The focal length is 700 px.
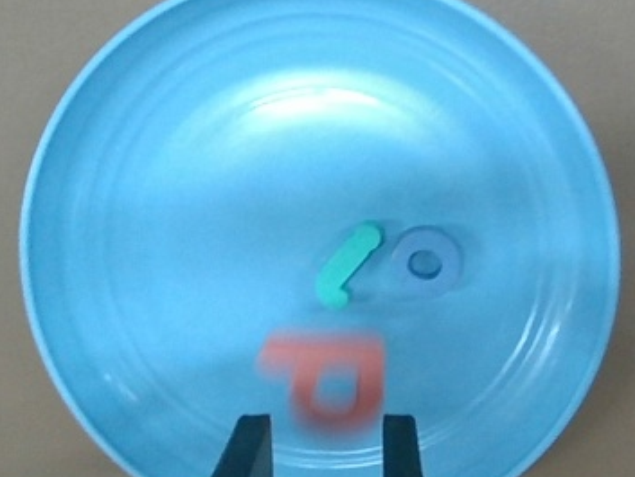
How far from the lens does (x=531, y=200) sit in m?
0.230

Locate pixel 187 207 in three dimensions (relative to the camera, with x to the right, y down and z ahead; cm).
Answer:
(-4.5, -1.1, 24.9)

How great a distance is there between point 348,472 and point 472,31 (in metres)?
0.161

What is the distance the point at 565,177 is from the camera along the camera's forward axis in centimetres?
22.1

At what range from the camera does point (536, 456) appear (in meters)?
0.234

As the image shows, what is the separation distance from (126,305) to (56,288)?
0.96 inches

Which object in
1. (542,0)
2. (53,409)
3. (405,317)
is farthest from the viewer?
(53,409)

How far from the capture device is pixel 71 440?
284 millimetres

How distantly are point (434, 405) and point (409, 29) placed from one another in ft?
0.433

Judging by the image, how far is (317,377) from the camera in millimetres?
256

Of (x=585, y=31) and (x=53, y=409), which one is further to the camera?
(x=53, y=409)

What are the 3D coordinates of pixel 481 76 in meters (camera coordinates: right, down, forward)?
(0.053, -0.053, 0.221)

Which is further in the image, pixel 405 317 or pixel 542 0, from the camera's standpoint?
pixel 405 317

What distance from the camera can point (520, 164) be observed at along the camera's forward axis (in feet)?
0.747

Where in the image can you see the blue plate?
[148, 202]

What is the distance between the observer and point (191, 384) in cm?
26.3

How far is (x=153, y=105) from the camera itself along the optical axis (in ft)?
0.784

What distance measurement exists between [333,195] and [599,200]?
0.088 metres
